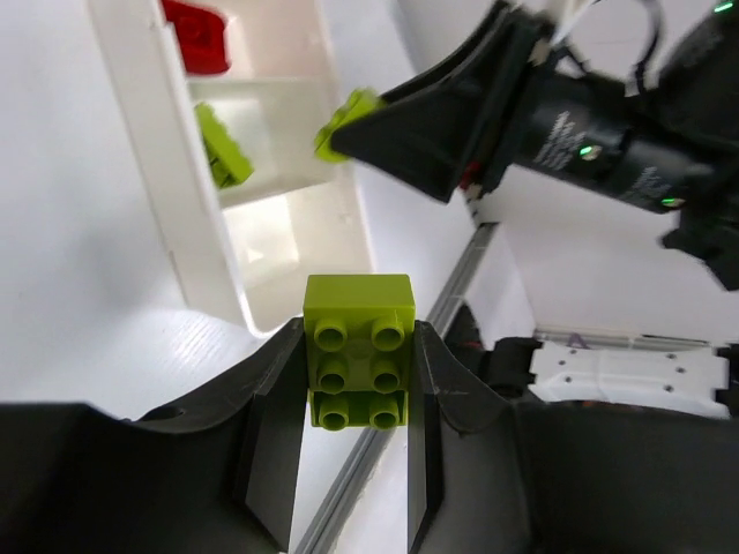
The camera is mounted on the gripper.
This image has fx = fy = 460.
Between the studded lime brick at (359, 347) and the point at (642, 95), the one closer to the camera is the studded lime brick at (359, 347).
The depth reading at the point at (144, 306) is 34 cm.
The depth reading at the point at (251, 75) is 41 cm.
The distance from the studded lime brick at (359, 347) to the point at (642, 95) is 21 cm.
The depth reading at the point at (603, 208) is 70 cm.
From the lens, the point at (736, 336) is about 75 cm away.
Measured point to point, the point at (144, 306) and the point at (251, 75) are 23 cm apart.
